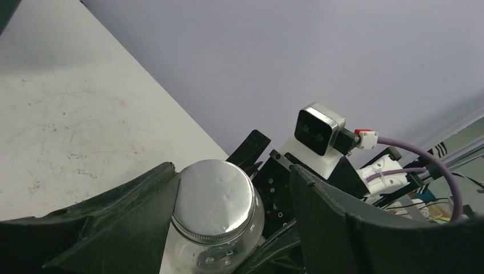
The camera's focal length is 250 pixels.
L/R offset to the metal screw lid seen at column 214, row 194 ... left: 0.010 m
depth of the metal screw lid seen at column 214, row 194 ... 0.145 m
